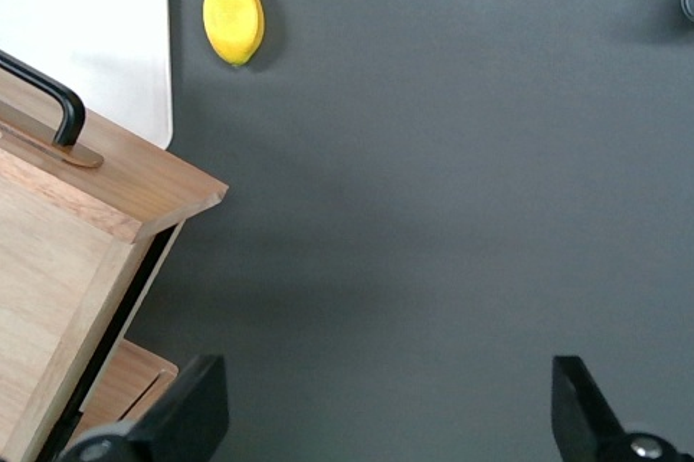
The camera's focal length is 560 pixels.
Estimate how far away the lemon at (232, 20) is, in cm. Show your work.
Actual span ≈ 5.7 cm
Edges: (203, 20), (264, 20)
Span in pixels = 264 - 203 = 61 px
Depth = focal length · actual span / span in pixels = 560 · 5.7 / 61 = 52.3 cm
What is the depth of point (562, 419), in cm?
12.8
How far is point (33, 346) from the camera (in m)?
0.38
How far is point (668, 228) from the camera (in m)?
0.62
